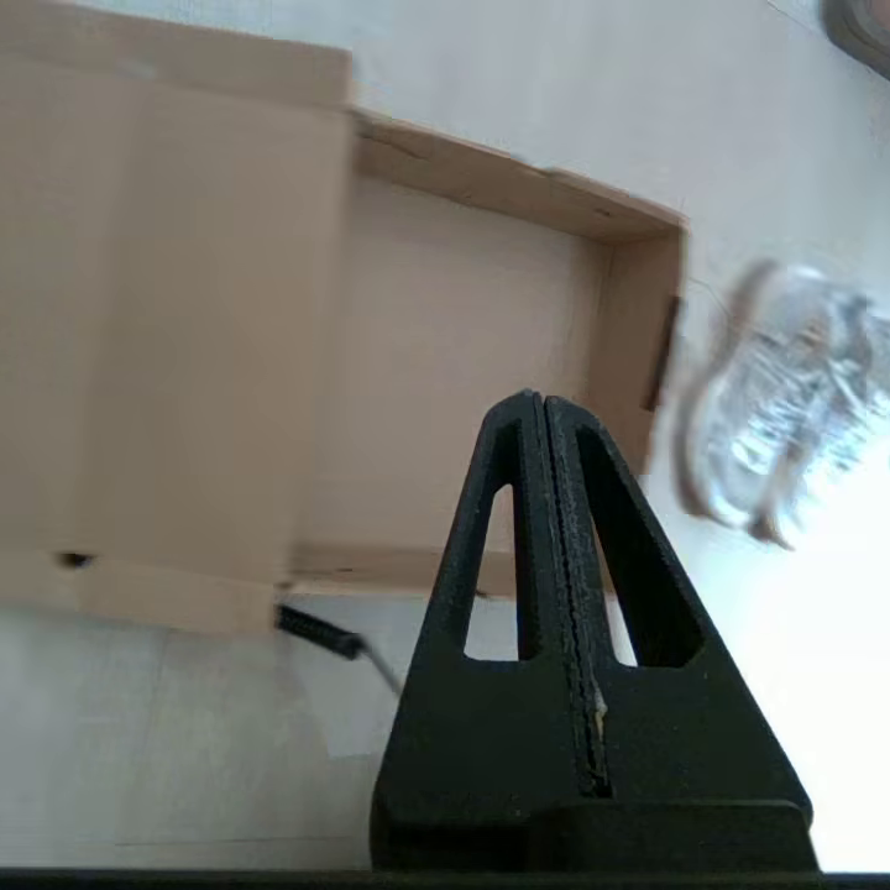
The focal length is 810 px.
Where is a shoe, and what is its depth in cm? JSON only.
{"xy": [764, 393], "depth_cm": 89.3}
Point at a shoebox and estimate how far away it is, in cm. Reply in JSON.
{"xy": [139, 300], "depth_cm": 59.6}
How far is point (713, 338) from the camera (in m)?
0.87
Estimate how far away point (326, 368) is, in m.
0.71
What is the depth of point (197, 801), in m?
0.72
